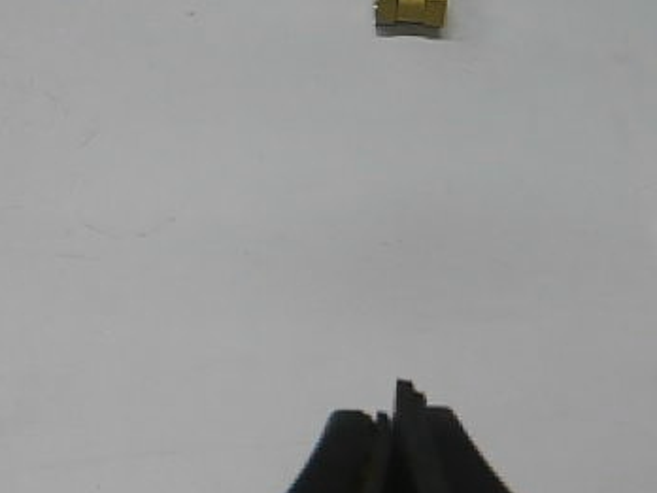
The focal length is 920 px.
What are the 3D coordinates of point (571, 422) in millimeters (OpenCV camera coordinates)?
(90, 65, 339)

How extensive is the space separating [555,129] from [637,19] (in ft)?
0.30

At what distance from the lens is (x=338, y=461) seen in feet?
0.36

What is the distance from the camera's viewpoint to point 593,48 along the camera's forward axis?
17.99 inches

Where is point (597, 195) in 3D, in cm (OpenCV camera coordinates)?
(11.9, -2.3, 40.3)

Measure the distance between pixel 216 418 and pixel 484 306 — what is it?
114 mm

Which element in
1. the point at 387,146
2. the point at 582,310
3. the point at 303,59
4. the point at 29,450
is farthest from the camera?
the point at 303,59

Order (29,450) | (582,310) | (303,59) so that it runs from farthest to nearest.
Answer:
(303,59) > (582,310) > (29,450)

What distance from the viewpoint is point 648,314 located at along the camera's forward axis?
36.8 centimetres

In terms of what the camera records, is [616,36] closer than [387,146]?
No

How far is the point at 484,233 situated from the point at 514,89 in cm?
8.8

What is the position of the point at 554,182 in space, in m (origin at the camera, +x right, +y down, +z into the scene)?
(0.100, -0.029, 0.407)

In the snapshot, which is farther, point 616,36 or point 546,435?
point 616,36

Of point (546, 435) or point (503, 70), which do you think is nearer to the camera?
point (546, 435)

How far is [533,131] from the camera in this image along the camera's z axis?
42.4cm

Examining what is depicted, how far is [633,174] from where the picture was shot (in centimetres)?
41.1

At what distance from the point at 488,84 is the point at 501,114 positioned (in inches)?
0.78

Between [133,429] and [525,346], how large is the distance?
150mm

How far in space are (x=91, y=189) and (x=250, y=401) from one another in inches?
4.69

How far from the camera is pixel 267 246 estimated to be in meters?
0.38

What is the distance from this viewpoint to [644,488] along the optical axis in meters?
0.33

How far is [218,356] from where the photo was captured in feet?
1.15

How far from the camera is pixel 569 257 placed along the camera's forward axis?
0.38 m
